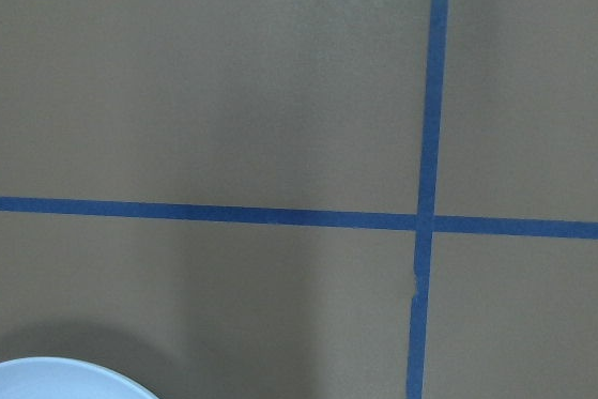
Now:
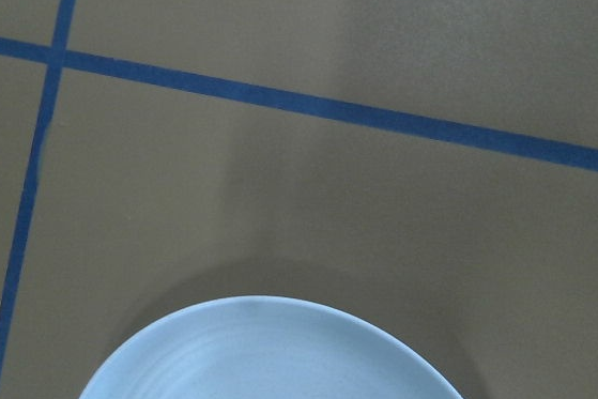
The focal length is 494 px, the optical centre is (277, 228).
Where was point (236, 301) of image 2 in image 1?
[4, 364]
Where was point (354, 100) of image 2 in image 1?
[73, 196]
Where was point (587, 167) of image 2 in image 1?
[238, 220]
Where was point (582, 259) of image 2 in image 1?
[248, 285]
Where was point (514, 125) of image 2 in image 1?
[184, 198]
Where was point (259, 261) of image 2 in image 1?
[32, 327]
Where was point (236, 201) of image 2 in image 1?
[6, 285]
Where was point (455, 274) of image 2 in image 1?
[168, 312]
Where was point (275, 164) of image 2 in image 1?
[28, 252]
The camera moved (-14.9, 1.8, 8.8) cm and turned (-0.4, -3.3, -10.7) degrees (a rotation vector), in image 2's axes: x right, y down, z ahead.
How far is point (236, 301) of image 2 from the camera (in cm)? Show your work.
In image 1: (4, 364)
Lens distortion: small
With the camera's turn undone = (4, 364) rotated by (0.4, 3.3, 10.7) degrees = (21, 308)
Parallax in x = 21 - 236 = -215 px
Pixels from centre = 21 - 277 = -256 px
Depth = (focal length * move right - pixels from centre * move ahead) / parallax = (494 * (-14.9) - (-256) * 8.8) / (-215) = (-7360.6 - (-2252.8)) / (-215) = -5107.8 / (-215) = 23.8 cm
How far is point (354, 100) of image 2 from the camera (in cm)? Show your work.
In image 1: (73, 196)
Lens distortion: small
With the camera's turn undone = (73, 196) rotated by (0.4, 3.3, 10.7) degrees = (115, 159)
Parallax in x = 115 - 354 = -239 px
Pixels from centre = 115 - 277 = -162 px
Depth = (focal length * move right - pixels from centre * move ahead) / parallax = (494 * (-14.9) - (-162) * 8.8) / (-239) = (-7360.6 - (-1425.6)) / (-239) = -5935 / (-239) = 24.8 cm
